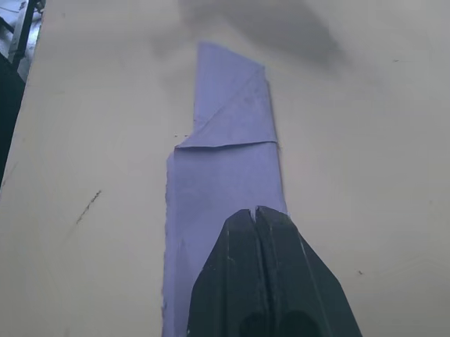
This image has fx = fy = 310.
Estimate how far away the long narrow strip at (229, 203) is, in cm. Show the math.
Real size ≈ 4.3 cm
Edges: (166, 202), (285, 205)
Size in pixels = √((285 - 166)² + (205 - 202)²) = 119 px
Distance from the camera = focal length · real size / size in pixels = 310 · 4.3 / 119 = 11.2 cm
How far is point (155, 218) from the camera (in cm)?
10.8
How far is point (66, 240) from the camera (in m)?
0.111
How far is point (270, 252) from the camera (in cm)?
7.0
